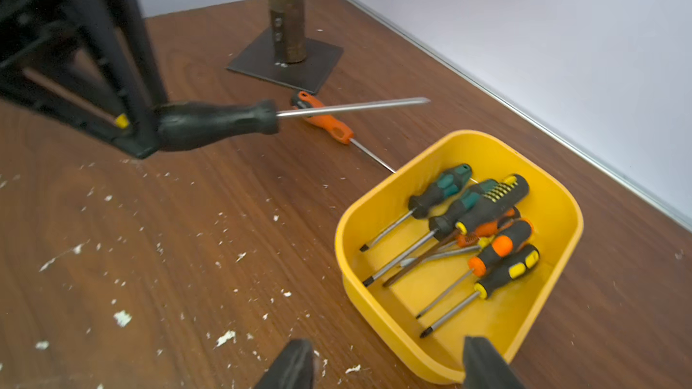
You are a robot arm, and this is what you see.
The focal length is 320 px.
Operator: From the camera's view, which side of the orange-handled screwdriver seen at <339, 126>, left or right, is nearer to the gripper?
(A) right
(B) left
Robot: (A)
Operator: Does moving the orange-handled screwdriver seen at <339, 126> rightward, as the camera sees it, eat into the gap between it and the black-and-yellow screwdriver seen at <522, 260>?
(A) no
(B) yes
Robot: (B)
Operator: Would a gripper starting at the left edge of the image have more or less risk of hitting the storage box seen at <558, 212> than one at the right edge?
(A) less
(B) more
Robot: (A)
